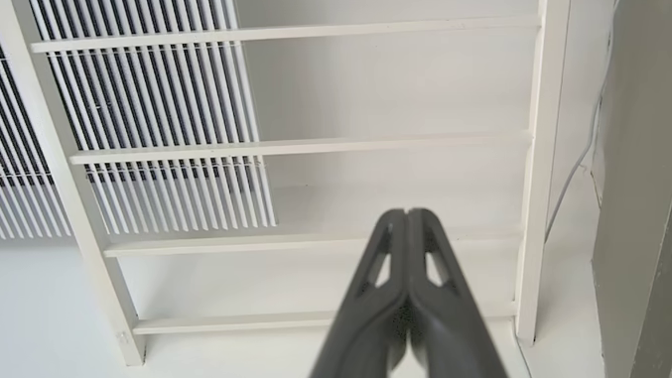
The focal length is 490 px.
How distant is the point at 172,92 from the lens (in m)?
0.872

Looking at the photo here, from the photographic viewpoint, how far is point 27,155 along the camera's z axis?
3.619ft

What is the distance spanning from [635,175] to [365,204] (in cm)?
56.8

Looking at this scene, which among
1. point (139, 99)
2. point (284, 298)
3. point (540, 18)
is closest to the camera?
point (540, 18)

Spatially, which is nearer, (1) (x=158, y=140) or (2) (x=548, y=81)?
(2) (x=548, y=81)

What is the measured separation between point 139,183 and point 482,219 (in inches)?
29.15

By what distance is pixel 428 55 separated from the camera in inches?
38.64

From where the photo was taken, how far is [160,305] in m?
1.102

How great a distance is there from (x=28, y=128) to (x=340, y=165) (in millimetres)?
654

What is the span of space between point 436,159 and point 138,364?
780 mm

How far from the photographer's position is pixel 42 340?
1.130m

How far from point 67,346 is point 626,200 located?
1193mm

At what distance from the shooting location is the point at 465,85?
100.1 cm

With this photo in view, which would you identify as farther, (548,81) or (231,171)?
(231,171)

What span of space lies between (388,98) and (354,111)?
3.12 inches

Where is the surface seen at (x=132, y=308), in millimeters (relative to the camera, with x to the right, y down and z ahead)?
(-419, 248, 1061)

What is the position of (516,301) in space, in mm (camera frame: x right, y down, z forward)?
(377, 235, 978)

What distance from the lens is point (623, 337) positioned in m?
0.869

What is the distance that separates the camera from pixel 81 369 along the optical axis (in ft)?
3.595

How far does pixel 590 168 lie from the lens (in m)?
1.055

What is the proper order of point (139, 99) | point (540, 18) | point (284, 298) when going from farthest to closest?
point (284, 298) > point (139, 99) > point (540, 18)

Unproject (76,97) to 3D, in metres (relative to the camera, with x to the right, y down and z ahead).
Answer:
(-0.450, -0.160, 0.897)
